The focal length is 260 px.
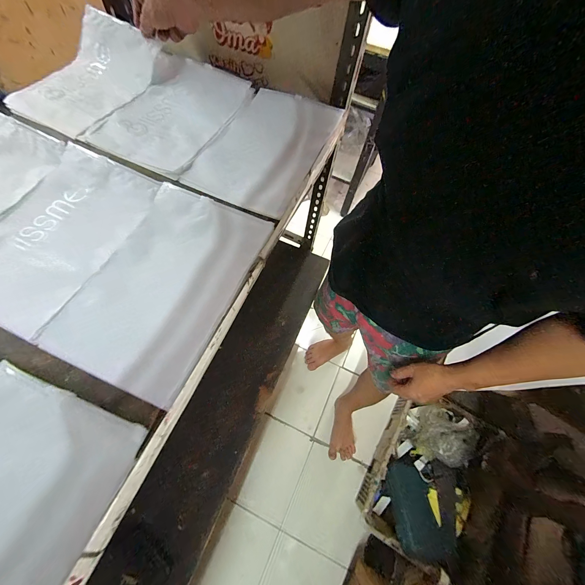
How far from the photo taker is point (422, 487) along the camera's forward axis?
1.02 metres

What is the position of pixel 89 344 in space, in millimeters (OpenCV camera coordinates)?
(-229, 59, 298)

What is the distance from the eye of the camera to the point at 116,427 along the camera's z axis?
25.7cm

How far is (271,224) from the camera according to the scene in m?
0.36

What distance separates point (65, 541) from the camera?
22.2cm

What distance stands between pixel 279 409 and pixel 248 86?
1.06 meters

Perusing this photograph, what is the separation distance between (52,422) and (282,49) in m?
0.63

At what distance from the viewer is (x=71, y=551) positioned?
219 mm

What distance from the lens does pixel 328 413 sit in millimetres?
1075

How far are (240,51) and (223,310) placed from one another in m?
0.51

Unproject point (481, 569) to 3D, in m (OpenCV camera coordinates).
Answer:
(0.555, 0.814, 0.776)

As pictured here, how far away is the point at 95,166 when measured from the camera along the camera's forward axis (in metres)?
0.39

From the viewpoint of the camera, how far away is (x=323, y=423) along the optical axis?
3.469ft

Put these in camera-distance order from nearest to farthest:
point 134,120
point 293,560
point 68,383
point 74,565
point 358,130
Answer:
point 74,565, point 68,383, point 134,120, point 293,560, point 358,130

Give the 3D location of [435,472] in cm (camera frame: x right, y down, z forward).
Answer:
(52.2, 65.6, 96.1)

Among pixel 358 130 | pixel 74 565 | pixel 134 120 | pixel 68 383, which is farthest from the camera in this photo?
pixel 358 130

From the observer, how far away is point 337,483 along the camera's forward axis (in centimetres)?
114.7

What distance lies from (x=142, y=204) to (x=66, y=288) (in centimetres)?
14.7

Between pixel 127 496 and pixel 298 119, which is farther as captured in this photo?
pixel 298 119

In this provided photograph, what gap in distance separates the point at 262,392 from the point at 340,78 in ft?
2.17

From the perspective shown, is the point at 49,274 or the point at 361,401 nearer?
the point at 49,274

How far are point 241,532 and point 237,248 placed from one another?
124.6 cm
